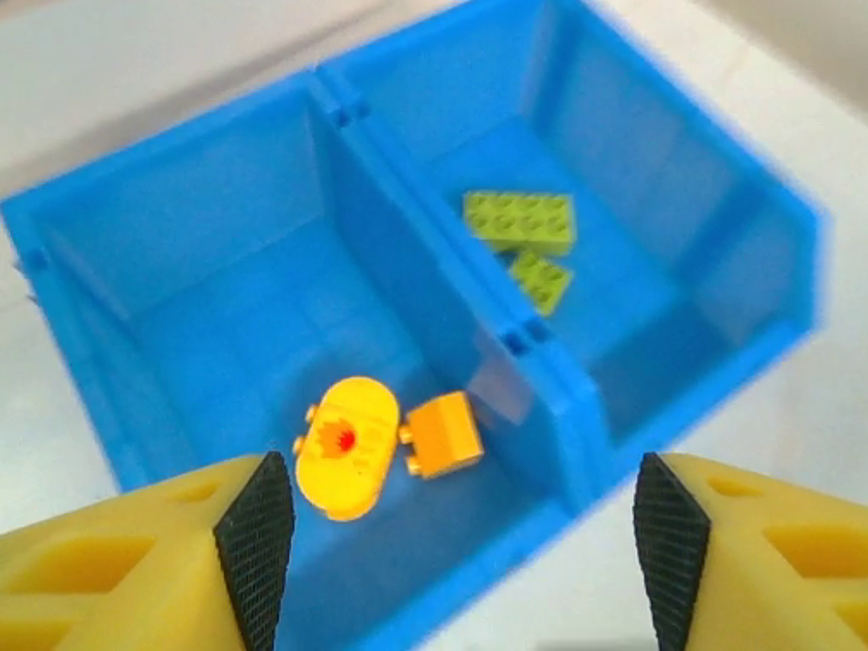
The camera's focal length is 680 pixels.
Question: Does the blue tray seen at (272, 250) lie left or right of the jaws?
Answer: left

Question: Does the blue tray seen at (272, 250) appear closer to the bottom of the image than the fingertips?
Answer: no

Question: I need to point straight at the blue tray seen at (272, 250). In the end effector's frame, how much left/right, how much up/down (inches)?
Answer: left: 4.3 in, down: 4.3 in

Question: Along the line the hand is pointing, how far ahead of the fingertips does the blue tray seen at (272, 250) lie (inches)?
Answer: roughly 11.3 in

